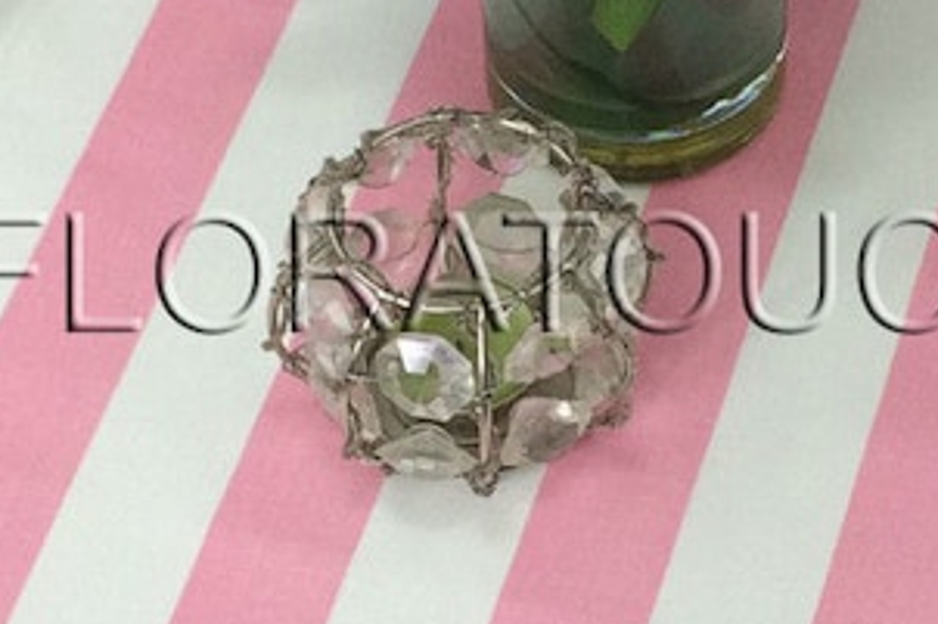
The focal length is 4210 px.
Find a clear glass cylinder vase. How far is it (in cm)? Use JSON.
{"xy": [672, 54], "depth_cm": 118.1}
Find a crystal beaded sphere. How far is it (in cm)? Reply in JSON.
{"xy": [464, 296], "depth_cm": 115.2}
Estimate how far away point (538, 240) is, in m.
1.17
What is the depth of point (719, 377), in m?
1.18
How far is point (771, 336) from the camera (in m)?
1.19
